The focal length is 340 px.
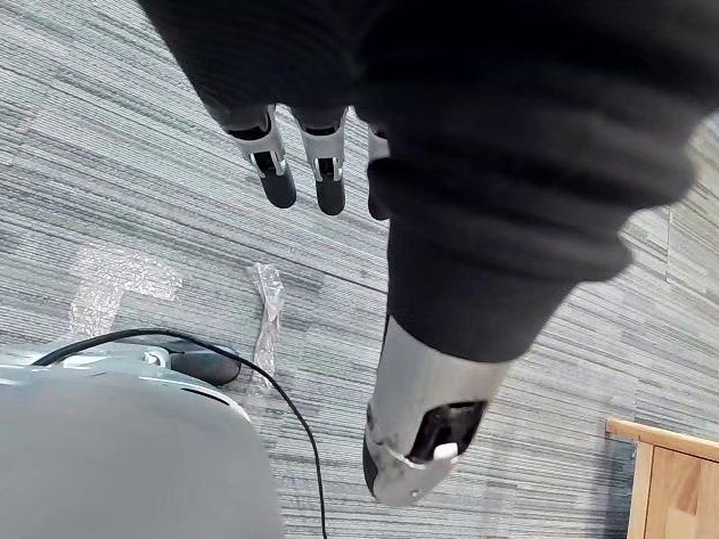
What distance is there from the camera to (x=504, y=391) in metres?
0.747

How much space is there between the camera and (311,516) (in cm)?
57.1

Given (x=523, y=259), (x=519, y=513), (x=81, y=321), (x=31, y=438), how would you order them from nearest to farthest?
(x=523, y=259) → (x=31, y=438) → (x=81, y=321) → (x=519, y=513)

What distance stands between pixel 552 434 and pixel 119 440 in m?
0.903

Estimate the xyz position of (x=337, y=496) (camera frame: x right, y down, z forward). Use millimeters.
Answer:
(-38, 397, 591)

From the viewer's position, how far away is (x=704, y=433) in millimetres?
981

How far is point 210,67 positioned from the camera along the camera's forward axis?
7.7 cm

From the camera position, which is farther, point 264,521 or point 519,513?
point 519,513

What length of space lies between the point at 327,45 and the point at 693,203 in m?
1.483

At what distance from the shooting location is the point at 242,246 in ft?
1.881

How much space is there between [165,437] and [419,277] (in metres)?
0.139

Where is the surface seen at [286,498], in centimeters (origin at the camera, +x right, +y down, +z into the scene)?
(-12.1, 37.8, 55.9)

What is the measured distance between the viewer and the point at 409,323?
2.64 inches

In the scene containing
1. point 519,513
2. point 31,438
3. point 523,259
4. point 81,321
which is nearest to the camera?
point 523,259

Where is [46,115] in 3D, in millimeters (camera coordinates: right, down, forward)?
(-447, -219, 503)

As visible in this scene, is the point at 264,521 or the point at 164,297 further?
the point at 164,297

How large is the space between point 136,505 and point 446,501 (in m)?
0.725

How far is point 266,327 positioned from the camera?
22.55 inches

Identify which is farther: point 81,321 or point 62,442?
point 81,321

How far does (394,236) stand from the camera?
0.064m

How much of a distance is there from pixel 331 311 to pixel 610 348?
758mm

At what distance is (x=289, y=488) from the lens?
56.3 centimetres

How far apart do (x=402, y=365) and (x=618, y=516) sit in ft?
3.792
